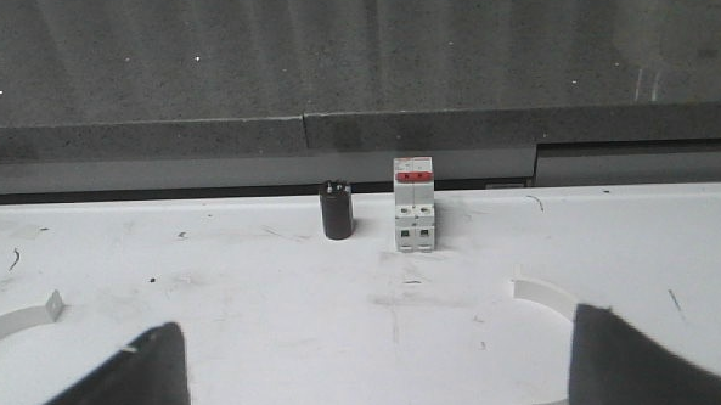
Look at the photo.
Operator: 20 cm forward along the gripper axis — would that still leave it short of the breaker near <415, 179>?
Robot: Yep
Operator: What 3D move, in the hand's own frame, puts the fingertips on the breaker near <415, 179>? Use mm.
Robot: Right: 32 mm, down: 93 mm, forward: 393 mm
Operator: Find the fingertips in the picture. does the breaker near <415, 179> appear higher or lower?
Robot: Higher
